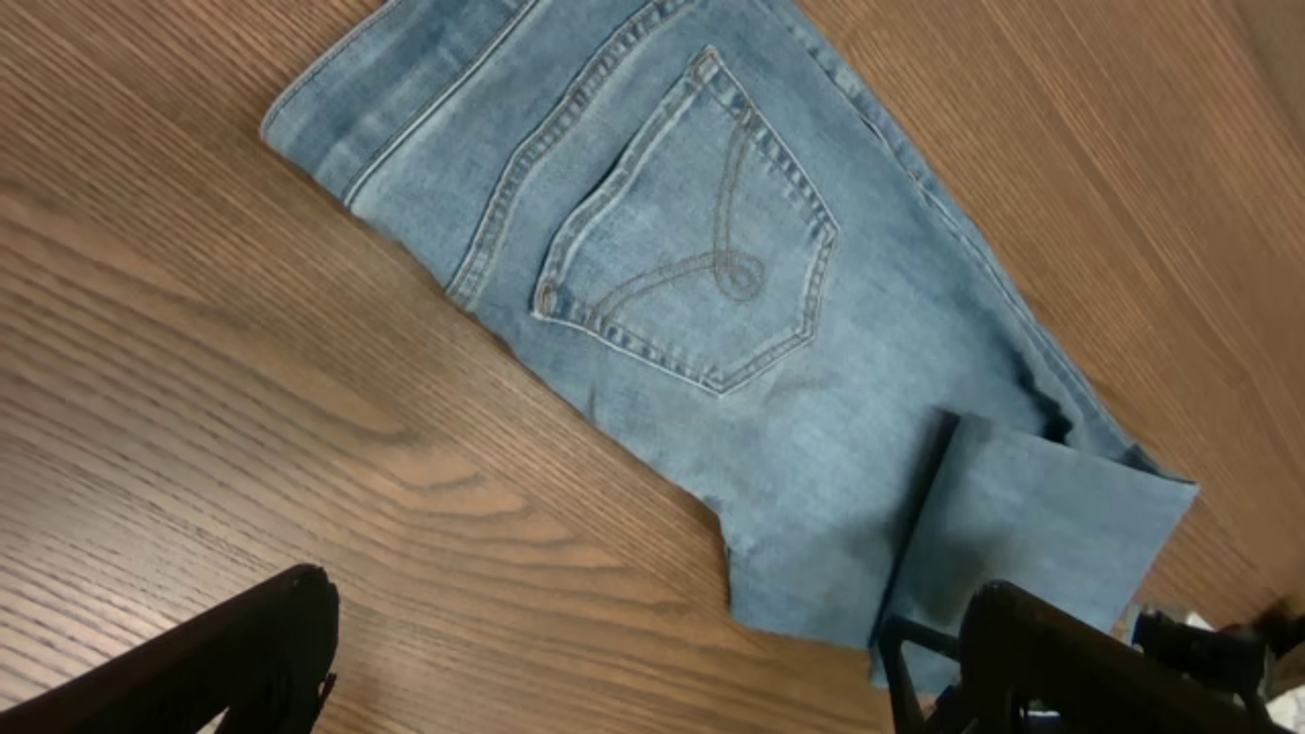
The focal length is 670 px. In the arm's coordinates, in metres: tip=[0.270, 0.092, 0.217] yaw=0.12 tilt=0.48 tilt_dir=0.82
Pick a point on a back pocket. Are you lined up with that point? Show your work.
Back pocket: at (686, 261)
Spot straight below the gripper: (470, 374)
Error right in the image ≈ 0.106 m
Error up in the image ≈ 0.052 m
Image right, in the arm's axes = (cos(yaw), sin(yaw)) = (cos(0.12), sin(0.12)) = (0.993, 0.120)
Image up, in the arm's axes = (-sin(yaw), cos(yaw)) = (-0.120, 0.993)
Move = error right × image right + error up × image up = 0.106 × (0.993, 0.120) + 0.052 × (-0.120, 0.993) = (0.099, 0.064) m
Target = tip + move = (0.270, 0.092) + (0.099, 0.064) = (0.369, 0.156) m
Length of the move = √(0.099² + 0.064²) = 0.118 m
Lined up (within 0.02 m)? 0.118 ≥ 0.02, so no
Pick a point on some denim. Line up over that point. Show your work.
Denim: at (655, 186)
Spot straight below the gripper: (470, 374)
Error right in the image ≈ 0.089 m
Error up in the image ≈ 0.088 m
Image right, in the arm's axes = (cos(yaw), sin(yaw)) = (cos(0.12), sin(0.12)) = (0.993, 0.120)
Image up, in the arm's axes = (-sin(yaw), cos(yaw)) = (-0.120, 0.993)
Move = error right × image right + error up × image up = 0.089 × (0.993, 0.120) + 0.088 × (-0.120, 0.993) = (0.078, 0.098) m
Target = tip + move = (0.270, 0.092) + (0.078, 0.098) = (0.348, 0.190) m
Length of the move = √(0.078² + 0.098²) = 0.125 m
Lined up to begin with (within 0.02 m)? 0.125 ≥ 0.02, so no
